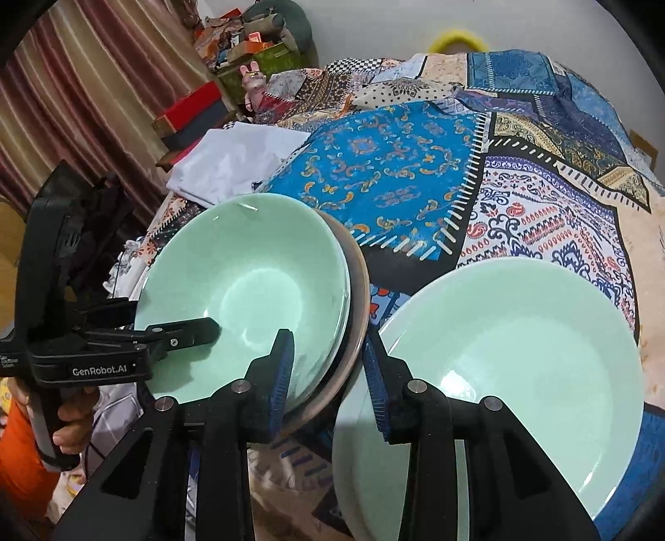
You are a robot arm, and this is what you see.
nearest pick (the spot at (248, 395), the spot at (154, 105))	The spot at (248, 395).
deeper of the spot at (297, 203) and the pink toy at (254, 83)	The pink toy at (254, 83).
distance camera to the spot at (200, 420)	2.5 inches.
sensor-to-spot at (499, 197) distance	6.2 inches.
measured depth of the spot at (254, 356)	6.2 inches.
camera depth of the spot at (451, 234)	6.4 inches.
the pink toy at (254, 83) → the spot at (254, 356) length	37.9 inches.
